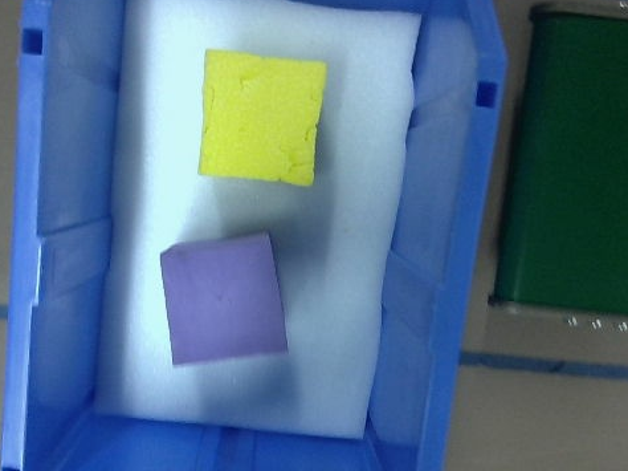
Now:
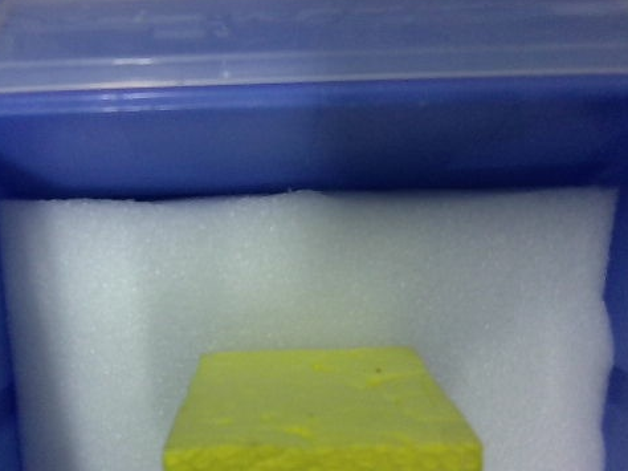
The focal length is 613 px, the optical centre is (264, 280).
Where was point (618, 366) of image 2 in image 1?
[416, 105]
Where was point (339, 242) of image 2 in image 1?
[289, 22]
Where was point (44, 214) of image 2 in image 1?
out of view
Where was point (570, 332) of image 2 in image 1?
[394, 85]
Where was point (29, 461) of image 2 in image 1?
[122, 111]
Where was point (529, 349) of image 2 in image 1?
[373, 90]
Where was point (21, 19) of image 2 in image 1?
out of view
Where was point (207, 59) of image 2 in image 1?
out of view
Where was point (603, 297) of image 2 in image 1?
[413, 71]
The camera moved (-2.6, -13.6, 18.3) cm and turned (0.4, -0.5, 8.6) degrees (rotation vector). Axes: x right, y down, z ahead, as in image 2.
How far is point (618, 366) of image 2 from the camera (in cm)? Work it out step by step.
Match in image 1: (416, 105)
Lens distortion: small
With the camera's turn undone = (416, 105) rotated by (-0.4, 0.5, -8.6) degrees = (394, 88)
Parallax in y = 88 - 366 = -278 px
Pixels from centre = 88 - 280 = -192 px
Depth = (focal length · move down - pixels from centre · move ahead) / parallax = (613 · (-13.6) - (-192) · 18.3) / (-278) = (-8336.8 - (-3513.6)) / (-278) = -4823.2 / (-278) = 17.3 cm
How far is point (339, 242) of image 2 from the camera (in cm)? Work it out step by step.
Match in image 1: (289, 22)
Lens distortion: small
With the camera's turn undone = (289, 22) rotated by (-0.4, 0.5, -8.6) degrees = (256, 26)
Parallax in y = 26 - 242 = -216 px
Pixels from centre = 26 - 280 = -254 px
Depth = (focal length · move down - pixels from centre · move ahead) / parallax = (613 · (-13.6) - (-254) · 18.3) / (-216) = (-8336.8 - (-4648.2)) / (-216) = -3688.6 / (-216) = 17.1 cm
